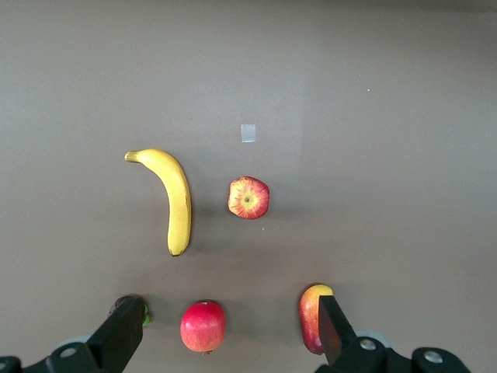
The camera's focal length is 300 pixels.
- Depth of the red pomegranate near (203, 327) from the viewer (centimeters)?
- 48.3 centimeters or so.
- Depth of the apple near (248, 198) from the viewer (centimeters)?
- 46.4 centimeters or so.
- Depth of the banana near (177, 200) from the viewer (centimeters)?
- 48.4 centimeters or so.
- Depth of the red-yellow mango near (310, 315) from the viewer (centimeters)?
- 50.3 centimeters or so.
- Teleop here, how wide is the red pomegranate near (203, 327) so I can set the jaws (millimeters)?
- About 76 millimeters.
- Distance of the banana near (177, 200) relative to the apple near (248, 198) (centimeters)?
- ~11.7 centimeters
